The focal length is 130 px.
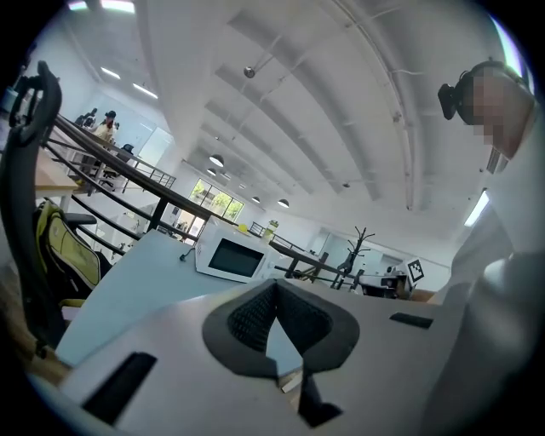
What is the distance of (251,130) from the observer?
12.820 ft

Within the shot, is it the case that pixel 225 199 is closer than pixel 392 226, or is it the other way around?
pixel 392 226

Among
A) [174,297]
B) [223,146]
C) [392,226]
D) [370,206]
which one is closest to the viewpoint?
[174,297]

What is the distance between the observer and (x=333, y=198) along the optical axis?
500.7 centimetres

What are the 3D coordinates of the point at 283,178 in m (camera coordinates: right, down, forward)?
(0.461, -1.870, 6.034)

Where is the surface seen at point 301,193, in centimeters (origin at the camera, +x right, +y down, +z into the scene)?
(146.3, -121.6, 650.9)

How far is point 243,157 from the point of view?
17.466 ft

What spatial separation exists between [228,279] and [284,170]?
16.122 ft

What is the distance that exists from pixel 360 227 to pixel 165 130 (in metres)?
7.585

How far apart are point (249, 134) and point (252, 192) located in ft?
11.376

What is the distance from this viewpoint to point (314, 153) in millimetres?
3649

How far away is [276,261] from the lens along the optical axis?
30.66 inches

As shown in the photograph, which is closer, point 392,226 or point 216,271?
point 216,271

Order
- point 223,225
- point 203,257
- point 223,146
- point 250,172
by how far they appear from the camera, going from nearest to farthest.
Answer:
point 203,257 → point 223,225 → point 223,146 → point 250,172

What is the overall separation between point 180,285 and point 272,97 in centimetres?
362.6

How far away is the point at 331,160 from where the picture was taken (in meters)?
3.491

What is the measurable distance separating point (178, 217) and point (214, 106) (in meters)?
6.255

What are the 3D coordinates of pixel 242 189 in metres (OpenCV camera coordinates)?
(-1.733, -1.541, 6.944)

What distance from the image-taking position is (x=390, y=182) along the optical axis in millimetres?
2675

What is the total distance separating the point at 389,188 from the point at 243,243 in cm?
418.2

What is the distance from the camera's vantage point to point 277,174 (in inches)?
231.07

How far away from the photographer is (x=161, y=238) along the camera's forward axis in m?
0.614

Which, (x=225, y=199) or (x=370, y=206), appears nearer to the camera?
(x=370, y=206)
